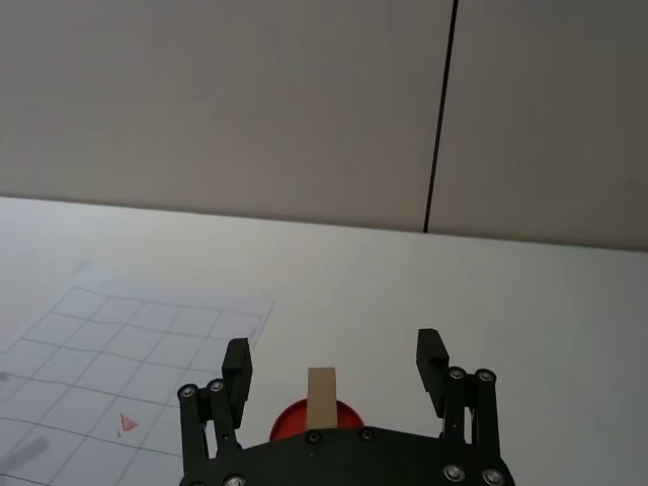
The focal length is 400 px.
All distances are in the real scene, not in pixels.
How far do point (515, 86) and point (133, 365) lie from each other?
16.86 inches

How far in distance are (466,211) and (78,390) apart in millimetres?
419

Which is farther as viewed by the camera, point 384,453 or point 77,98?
point 77,98

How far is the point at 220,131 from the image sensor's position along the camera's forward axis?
0.466 metres

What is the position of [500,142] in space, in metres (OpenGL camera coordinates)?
(0.186, 0.105, -0.411)

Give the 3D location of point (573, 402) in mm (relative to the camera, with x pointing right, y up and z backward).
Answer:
(195, -123, -306)

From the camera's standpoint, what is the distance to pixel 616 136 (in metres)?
0.385

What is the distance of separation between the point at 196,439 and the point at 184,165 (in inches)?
16.72

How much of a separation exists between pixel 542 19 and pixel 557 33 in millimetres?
19

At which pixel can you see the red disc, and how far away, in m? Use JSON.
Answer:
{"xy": [292, 420], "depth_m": 0.278}

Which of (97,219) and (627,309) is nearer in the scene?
(627,309)

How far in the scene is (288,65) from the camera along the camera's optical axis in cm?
40.9

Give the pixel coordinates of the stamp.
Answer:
[322,400]

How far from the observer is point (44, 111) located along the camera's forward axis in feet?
1.623

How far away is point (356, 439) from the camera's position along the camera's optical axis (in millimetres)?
111

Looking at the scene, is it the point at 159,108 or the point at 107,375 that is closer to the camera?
the point at 107,375

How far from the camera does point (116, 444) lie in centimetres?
27.3

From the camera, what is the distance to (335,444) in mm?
110

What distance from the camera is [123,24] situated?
418 mm
